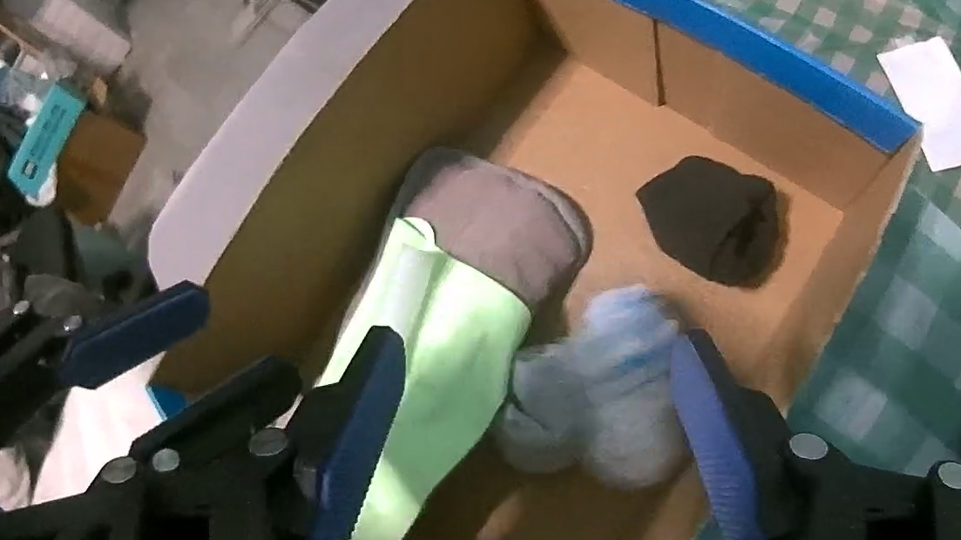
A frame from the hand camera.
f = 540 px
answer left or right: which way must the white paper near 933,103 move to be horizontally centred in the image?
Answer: Left.
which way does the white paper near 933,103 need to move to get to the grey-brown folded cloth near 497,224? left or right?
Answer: Left.
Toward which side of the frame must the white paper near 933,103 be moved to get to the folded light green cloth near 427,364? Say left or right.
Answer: Left.
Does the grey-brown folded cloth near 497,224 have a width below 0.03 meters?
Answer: No.
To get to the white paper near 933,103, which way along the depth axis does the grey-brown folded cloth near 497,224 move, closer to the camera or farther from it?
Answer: Farther.
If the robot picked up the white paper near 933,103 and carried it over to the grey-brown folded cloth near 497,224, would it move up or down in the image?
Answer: Down.
